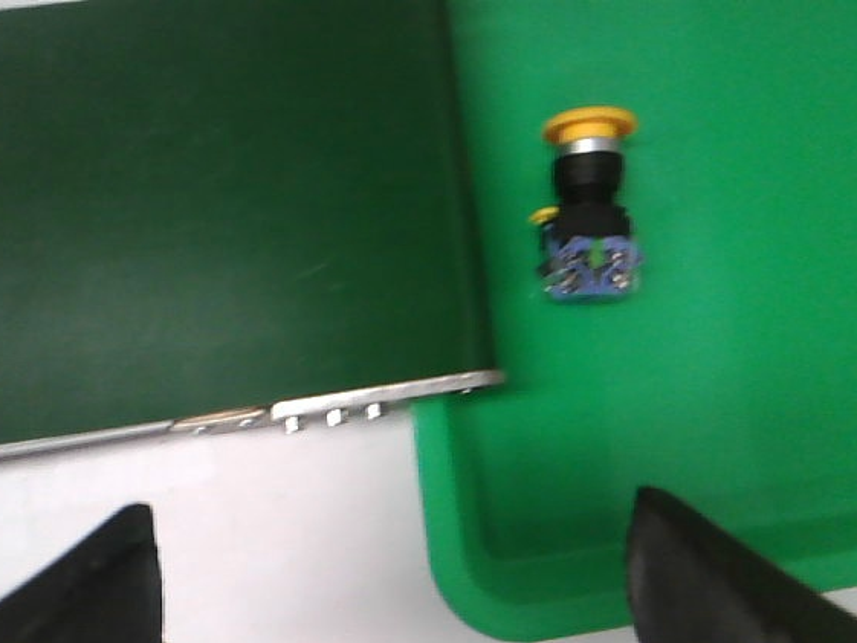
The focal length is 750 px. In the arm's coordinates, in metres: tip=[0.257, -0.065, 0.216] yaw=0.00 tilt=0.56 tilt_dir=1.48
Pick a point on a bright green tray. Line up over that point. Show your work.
Bright green tray: pixel (724, 388)
Spot straight below the gripper: (378, 519)
Offset right in the image ≈ 0.153 m
Offset up in the image ≈ 0.053 m
Image right, in the arm's axes = (cos(yaw), sin(yaw)) = (cos(0.00), sin(0.00)) = (1.000, 0.000)
Image up, in the arm's axes = (-sin(yaw), cos(yaw)) = (0.000, 1.000)
Move = offset right × image right + offset up × image up = 0.153 × (1.000, 0.000) + 0.053 × (0.000, 1.000) = (0.153, 0.053) m
Target = tip + move = (0.257, -0.065) + (0.153, 0.053) = (0.410, -0.012) m
Distance to move = √(0.153² + 0.053²) = 0.162 m
Lined up to begin with (within 0.02 m)? 0.162 ≥ 0.02, so no
